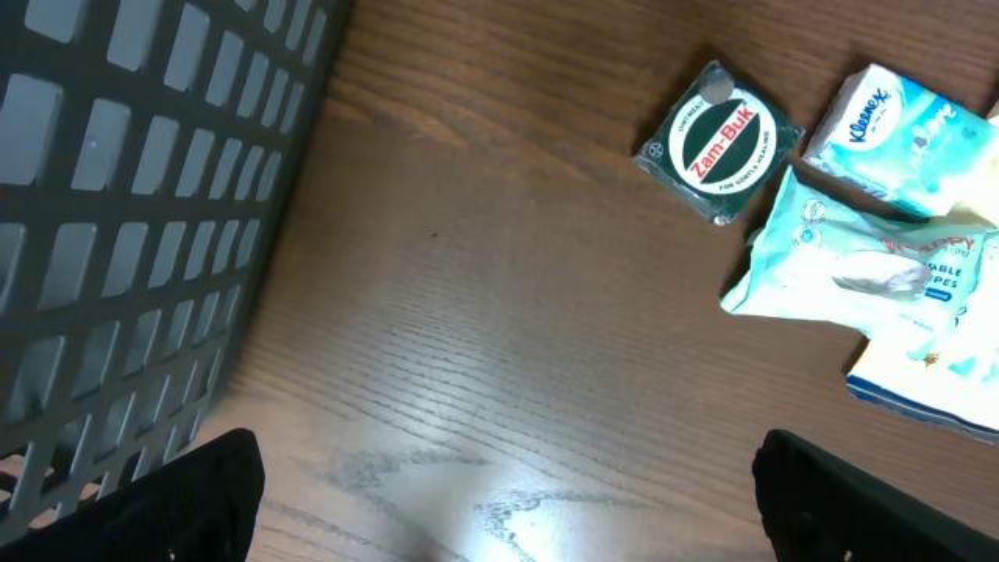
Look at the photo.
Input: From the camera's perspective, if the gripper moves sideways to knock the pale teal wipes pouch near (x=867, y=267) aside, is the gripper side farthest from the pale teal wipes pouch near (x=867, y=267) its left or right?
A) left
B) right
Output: A
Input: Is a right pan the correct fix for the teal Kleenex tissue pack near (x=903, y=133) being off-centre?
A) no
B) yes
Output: B
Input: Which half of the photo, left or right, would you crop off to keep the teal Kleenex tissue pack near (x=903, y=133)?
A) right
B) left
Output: B
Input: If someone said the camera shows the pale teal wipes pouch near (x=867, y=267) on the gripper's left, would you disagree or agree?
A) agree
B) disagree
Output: B
